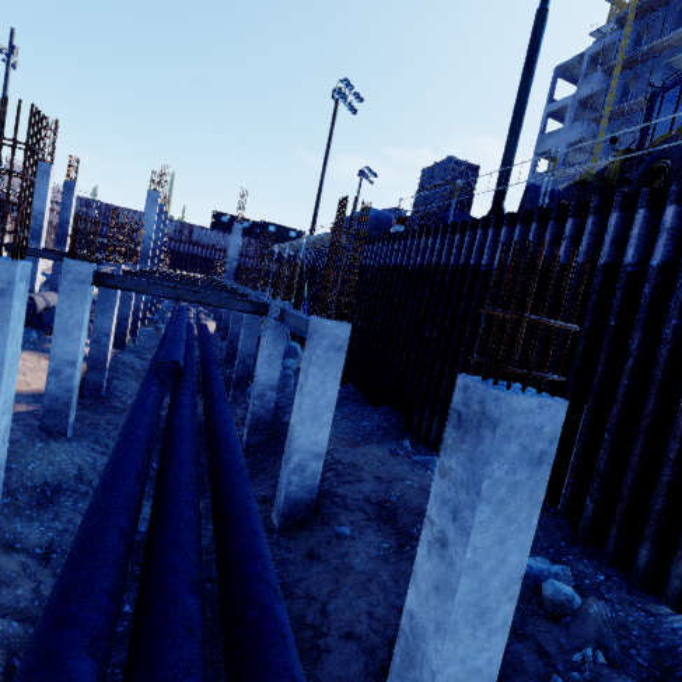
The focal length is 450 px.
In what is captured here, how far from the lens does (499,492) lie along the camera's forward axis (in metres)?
3.26

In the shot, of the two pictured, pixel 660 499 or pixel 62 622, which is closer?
pixel 62 622

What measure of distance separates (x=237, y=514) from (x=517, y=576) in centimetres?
405

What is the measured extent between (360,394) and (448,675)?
1339 centimetres

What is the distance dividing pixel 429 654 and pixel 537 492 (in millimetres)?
1541

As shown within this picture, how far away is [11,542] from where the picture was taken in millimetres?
7429

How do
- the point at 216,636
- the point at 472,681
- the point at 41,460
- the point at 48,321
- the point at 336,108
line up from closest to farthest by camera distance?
the point at 472,681 → the point at 216,636 → the point at 41,460 → the point at 48,321 → the point at 336,108

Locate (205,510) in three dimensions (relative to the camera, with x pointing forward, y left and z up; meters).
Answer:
(9.50, 2.83, -3.57)

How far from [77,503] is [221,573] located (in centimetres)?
580

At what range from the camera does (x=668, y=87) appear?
1100 centimetres

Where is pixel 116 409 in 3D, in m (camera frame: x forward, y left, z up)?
(15.23, 7.43, -2.30)

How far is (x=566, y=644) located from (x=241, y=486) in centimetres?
480

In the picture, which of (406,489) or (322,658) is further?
(406,489)

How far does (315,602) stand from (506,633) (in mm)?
3426

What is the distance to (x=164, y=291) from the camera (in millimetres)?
11939

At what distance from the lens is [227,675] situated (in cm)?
404

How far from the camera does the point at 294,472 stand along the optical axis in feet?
26.7

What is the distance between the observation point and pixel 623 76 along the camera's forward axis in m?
36.7

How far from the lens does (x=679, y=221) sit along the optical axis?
665 centimetres

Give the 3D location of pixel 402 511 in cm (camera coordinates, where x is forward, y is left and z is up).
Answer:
(810, -114, -313)

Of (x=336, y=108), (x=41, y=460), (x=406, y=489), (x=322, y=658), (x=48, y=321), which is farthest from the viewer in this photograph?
(x=336, y=108)

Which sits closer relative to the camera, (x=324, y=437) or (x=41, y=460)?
(x=324, y=437)

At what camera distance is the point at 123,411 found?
50.1 ft
